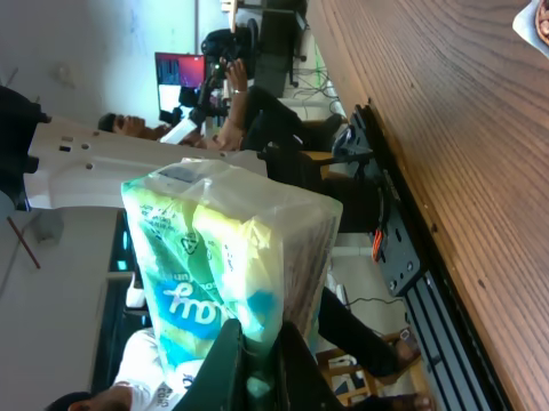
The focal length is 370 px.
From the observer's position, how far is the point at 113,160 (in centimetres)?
30.0

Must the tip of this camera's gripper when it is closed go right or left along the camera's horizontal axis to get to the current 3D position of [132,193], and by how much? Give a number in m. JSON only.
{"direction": "left", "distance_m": 0.035}

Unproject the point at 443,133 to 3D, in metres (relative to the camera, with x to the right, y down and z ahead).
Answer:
(0.163, -0.070, 0.358)

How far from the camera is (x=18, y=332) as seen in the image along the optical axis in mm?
3362

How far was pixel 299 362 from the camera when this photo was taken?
7.0 cm

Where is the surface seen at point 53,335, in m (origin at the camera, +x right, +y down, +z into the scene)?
(-2.114, 1.241, 3.499)

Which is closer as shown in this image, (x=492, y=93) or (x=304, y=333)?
(x=304, y=333)

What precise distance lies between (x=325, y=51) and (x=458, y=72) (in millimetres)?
424

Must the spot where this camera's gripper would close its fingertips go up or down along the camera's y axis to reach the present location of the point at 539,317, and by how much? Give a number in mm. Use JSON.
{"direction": "down", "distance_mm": 42}

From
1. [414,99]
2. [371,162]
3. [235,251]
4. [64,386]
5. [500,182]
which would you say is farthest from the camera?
[64,386]

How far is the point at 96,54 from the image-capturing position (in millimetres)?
3984

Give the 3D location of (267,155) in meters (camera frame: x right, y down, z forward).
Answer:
(-0.007, -0.049, 0.363)

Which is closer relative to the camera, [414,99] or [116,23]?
[414,99]

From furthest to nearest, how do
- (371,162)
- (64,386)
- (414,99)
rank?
(64,386), (371,162), (414,99)

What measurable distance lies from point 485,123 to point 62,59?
4716 mm

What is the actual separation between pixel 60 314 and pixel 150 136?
4.030 metres

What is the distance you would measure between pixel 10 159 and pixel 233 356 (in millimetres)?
279

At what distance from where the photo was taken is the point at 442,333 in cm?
32.5

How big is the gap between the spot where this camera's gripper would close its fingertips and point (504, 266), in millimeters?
256

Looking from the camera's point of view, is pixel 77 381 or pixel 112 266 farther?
pixel 112 266

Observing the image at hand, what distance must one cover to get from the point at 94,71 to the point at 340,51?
13.890ft

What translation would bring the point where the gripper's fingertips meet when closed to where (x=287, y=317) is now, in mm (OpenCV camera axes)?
(4, -8, -7)

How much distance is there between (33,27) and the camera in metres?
3.682

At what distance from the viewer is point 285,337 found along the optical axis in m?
0.081

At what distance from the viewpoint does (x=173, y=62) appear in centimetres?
379.9

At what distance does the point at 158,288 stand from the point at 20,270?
4403mm

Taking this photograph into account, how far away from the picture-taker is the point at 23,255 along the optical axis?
3757 millimetres
